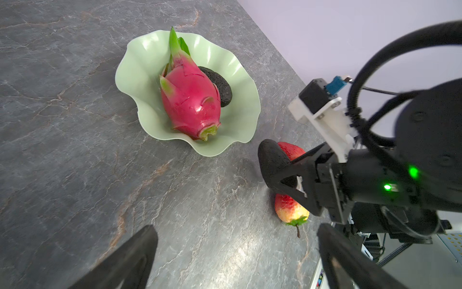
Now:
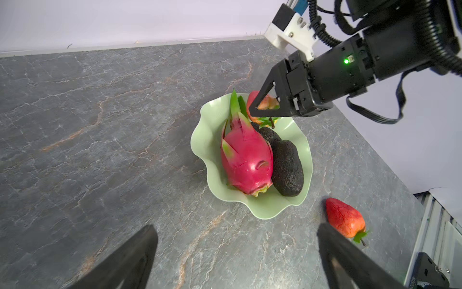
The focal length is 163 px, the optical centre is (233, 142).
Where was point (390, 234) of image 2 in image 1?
hidden
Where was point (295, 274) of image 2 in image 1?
[247, 209]
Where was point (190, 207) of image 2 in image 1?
[127, 158]
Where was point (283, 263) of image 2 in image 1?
[235, 201]
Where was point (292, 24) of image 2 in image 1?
moved
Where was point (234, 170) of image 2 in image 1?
[176, 109]
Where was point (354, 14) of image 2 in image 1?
moved
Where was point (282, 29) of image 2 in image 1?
moved
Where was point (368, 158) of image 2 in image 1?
hidden
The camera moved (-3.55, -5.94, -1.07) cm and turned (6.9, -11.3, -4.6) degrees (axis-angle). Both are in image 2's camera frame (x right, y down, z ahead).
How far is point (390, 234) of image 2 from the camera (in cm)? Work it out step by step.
In image 1: hidden, so can't triangulate
Estimated depth ≈ 37.0 cm
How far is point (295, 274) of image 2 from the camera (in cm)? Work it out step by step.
In image 1: (247, 209)
Lens distortion: small, but non-square pixels can throw off triangulation
Estimated depth ≈ 26.7 cm
